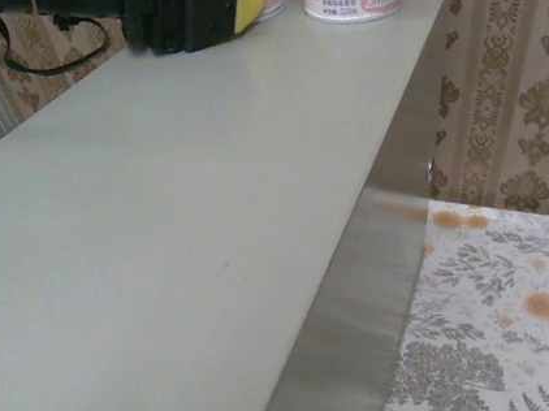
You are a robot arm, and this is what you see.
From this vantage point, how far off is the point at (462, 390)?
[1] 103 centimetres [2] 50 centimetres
2
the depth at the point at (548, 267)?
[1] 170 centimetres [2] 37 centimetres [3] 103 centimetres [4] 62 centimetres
4
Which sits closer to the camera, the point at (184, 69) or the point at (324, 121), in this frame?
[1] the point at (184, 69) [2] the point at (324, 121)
2
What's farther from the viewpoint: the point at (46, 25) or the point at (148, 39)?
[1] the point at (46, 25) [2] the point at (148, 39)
1
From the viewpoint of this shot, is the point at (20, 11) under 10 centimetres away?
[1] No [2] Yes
1
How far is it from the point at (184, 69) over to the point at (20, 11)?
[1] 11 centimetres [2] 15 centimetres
1
